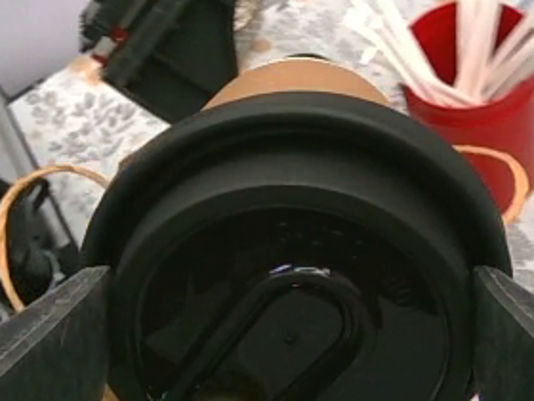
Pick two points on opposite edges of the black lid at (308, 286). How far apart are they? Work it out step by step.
Actual size ≈ 7.6 cm
Edge pixels: (112, 327), (504, 247)
Apparent size = √((504 - 112)² + (327 - 247)²) = 400 px
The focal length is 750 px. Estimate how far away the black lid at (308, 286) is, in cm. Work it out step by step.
Distance from the camera = focal length × actual size / apparent size = 750 × 7.6 / 400 = 14.2 cm
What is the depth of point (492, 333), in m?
0.129
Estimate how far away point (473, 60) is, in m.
0.566
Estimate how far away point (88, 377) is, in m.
0.126
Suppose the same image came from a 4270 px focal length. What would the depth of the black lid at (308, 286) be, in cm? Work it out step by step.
Distance from the camera = focal length × actual size / apparent size = 4270 × 7.6 / 400 = 81.1 cm
